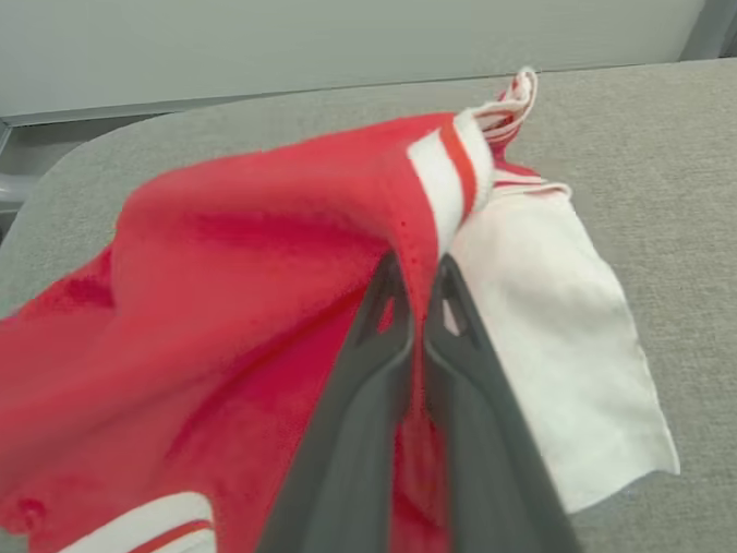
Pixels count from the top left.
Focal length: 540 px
(1) Could you figure out which of point (666, 512) and point (22, 118) is farther away?
Solution: Point (22, 118)
(2) Estimate depth: point (491, 29). [centimeters]
Solution: ~61.9 cm
(3) What distance separates point (388, 56) from the camera, in centimeters?
Solution: ~65.5 cm
(4) When you look at this photo, can you tell me which of the two, point (627, 10) or point (715, 144), is positioned farther away from the camera that took it?
Solution: Point (627, 10)
(5) In the actual world, point (647, 320) is how far from point (388, 56), in centimeters?
Solution: ~53.8 cm
(6) Along the viewing direction, how far away is point (647, 320), in centimeters?
Solution: ~21.7 cm
(7) Tell me how far it is between point (22, 118) and point (627, 10). [centimeters]
Solution: ~81.6 cm
(8) Straight-line distance, point (666, 512) to point (715, 144), in centimeters?
Solution: ~18.6 cm
